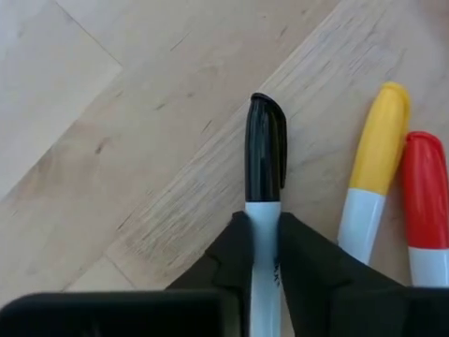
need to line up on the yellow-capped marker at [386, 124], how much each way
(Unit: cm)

That's 3.8 centimetres to the right and 3.7 centimetres up.

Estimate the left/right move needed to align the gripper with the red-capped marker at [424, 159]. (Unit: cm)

4.9 centimetres to the right or so.

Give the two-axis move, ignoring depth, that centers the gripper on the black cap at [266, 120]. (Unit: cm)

Roughly 0.1 centimetres to the right and 3.7 centimetres up.

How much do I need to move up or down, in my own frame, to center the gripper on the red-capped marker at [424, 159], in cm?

About 2.7 centimetres up.

